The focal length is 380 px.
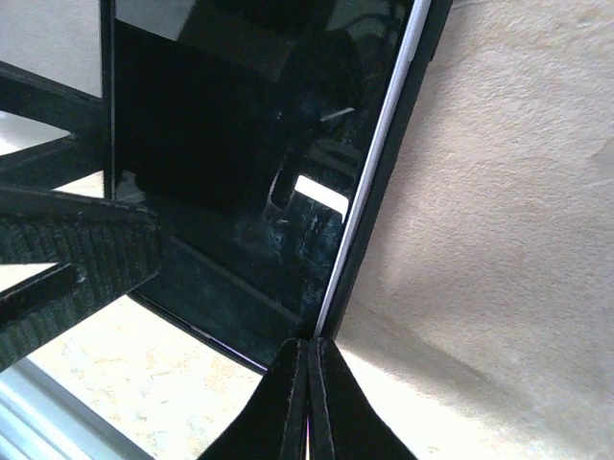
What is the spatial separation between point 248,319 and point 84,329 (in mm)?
91

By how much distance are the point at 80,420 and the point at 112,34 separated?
0.598ft

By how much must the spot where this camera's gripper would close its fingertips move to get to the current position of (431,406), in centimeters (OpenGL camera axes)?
(3.2, -1.4, -0.4)

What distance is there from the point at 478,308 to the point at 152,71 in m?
0.097

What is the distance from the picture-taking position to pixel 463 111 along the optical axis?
0.076 metres

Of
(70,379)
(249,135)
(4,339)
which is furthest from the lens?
(70,379)

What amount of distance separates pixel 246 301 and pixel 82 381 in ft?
0.377

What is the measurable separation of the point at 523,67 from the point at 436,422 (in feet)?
0.288

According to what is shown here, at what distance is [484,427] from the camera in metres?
0.095

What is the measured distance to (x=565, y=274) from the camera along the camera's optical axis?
7.7 cm

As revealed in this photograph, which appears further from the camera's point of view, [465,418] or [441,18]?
[465,418]

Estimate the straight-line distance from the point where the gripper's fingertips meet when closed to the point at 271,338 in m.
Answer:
0.014

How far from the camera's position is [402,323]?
3.76 inches

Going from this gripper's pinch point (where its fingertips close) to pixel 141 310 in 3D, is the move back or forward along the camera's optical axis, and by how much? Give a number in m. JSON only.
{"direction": "forward", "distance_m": 0.040}

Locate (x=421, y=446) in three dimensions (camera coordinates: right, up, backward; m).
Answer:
(0.032, -0.061, -0.104)

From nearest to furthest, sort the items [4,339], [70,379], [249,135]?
1. [4,339]
2. [249,135]
3. [70,379]

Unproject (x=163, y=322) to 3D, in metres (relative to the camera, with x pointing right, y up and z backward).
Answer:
(-0.051, -0.033, -0.132)

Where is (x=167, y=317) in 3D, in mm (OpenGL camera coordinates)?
(-45, -29, -120)

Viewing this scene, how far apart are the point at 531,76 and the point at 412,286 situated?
0.051m

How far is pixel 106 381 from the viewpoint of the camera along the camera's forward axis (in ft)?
0.519

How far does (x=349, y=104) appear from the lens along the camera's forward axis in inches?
3.06

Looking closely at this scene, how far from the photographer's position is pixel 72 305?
69 millimetres

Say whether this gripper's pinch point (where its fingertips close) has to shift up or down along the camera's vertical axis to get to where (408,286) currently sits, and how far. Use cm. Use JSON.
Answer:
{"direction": "up", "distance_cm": 1.9}

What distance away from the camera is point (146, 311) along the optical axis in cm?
13.4

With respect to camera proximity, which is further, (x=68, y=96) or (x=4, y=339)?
(x=68, y=96)

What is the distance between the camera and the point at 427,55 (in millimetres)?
71

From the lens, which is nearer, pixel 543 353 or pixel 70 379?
pixel 543 353
